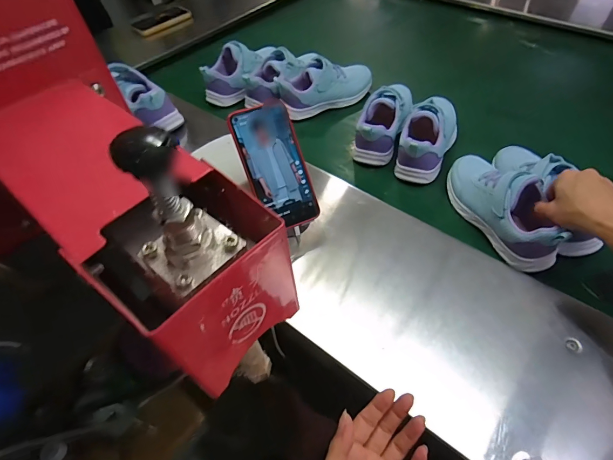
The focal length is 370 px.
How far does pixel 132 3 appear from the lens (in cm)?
140.9

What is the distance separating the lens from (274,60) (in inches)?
29.32

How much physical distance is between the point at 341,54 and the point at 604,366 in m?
1.175

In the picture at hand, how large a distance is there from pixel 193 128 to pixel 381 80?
0.765 metres

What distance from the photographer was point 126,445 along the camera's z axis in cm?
72.6

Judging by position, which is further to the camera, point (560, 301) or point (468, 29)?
point (468, 29)

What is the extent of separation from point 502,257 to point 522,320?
0.344 ft

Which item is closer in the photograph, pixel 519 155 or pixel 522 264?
pixel 522 264

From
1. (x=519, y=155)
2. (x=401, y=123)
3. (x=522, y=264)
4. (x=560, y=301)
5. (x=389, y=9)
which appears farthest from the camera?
(x=389, y=9)

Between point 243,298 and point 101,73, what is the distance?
21.2 centimetres

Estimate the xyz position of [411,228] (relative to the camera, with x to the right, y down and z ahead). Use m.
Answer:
(0.154, -0.003, 0.523)

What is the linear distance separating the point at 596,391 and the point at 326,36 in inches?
48.26

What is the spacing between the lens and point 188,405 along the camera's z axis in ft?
2.816

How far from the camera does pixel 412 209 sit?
0.578 metres

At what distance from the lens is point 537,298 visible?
43.0 centimetres

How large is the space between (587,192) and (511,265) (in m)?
0.132

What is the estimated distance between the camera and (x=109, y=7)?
1430 millimetres

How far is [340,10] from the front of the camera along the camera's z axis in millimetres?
1193

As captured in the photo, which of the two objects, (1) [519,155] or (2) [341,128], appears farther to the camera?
(2) [341,128]

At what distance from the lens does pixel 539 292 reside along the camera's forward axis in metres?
0.433

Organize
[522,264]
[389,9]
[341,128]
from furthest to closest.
[389,9] > [341,128] > [522,264]

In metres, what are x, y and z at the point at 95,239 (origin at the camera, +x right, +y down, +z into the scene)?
(-0.092, 0.004, 0.171)

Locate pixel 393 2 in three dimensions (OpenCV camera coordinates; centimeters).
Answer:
(27.2, -70.2, 111.6)
